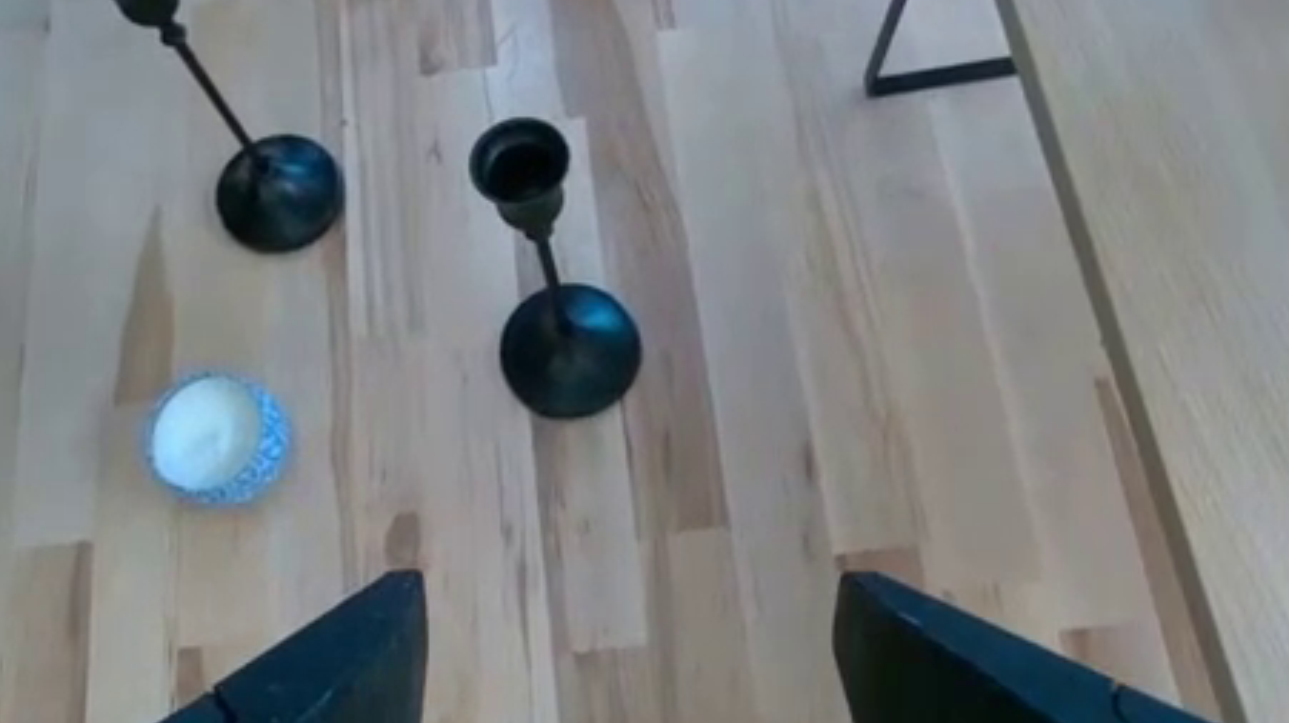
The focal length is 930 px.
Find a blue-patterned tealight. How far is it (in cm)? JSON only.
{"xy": [215, 421], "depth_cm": 43.7}
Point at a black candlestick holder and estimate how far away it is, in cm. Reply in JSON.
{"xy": [278, 198], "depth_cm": 48.0}
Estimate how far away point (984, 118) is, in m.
0.479
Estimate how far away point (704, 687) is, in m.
0.414
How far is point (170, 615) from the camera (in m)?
0.442
